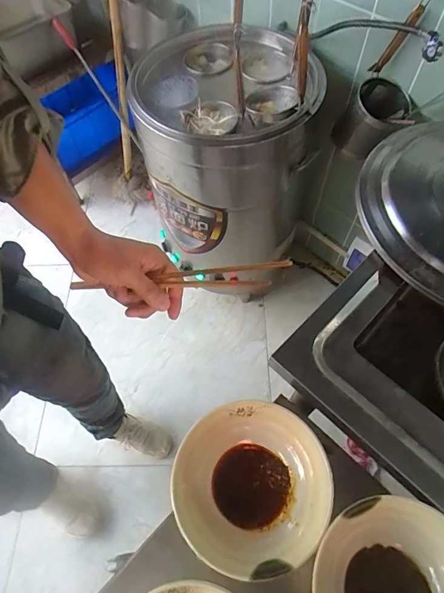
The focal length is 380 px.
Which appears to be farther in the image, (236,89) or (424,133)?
(236,89)

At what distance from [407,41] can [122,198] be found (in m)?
1.25

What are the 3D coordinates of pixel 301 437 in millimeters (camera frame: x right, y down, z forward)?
(113, 198, 533)

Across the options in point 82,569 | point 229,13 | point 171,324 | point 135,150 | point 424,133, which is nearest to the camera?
point 424,133

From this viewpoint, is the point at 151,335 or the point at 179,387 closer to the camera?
the point at 179,387

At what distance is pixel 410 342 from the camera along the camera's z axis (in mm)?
838

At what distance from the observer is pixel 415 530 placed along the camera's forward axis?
19.01 inches

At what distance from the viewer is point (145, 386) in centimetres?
131.9

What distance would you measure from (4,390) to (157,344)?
827mm

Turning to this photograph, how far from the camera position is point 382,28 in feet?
2.13

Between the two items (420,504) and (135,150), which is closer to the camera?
(420,504)

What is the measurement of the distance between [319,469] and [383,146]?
0.62 metres

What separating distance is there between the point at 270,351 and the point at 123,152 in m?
1.06

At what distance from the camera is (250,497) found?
54.3 cm

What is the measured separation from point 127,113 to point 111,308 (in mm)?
794

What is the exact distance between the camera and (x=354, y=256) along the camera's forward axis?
122.4 centimetres

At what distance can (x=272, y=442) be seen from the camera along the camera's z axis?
1.799 feet

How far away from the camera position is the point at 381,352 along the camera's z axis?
82.4 centimetres

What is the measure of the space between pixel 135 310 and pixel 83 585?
3.257ft

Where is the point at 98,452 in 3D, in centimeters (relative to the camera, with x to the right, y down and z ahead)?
(-40.2, 50.6, 122.7)

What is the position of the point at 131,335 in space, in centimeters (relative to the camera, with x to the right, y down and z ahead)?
(-35.3, 15.2, 146.7)

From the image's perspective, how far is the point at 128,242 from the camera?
0.43m

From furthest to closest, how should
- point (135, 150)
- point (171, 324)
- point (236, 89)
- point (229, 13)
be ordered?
point (135, 150) → point (171, 324) → point (229, 13) → point (236, 89)
